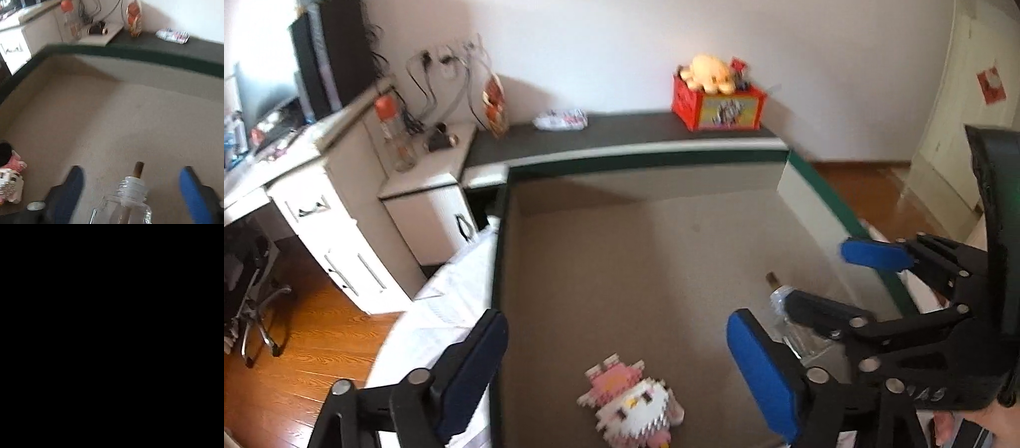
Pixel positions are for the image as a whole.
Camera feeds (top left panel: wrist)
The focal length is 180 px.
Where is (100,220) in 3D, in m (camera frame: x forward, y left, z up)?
(0.122, 0.010, -0.082)

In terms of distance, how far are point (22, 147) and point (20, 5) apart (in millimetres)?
1230

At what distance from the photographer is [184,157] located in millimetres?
160

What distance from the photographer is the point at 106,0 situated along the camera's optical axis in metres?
1.05

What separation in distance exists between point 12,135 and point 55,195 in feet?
0.53

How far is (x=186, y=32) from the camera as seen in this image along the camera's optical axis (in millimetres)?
998

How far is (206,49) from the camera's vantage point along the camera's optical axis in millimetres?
877

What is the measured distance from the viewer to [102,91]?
242mm

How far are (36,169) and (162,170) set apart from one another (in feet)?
0.42

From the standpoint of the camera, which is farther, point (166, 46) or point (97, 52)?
point (166, 46)

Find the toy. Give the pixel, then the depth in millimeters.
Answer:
(4,188), 140 millimeters

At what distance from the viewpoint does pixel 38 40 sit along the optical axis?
0.90 m

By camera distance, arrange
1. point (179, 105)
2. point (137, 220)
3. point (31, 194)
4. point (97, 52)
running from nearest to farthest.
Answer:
point (137, 220), point (31, 194), point (179, 105), point (97, 52)

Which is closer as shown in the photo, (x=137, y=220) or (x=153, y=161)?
(x=137, y=220)

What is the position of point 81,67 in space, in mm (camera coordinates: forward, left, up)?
(260, 45, 64)

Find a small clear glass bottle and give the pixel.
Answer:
(122, 223)

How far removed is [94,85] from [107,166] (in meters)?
0.12

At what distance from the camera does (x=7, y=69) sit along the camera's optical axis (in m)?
1.92

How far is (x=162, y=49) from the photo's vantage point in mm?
911
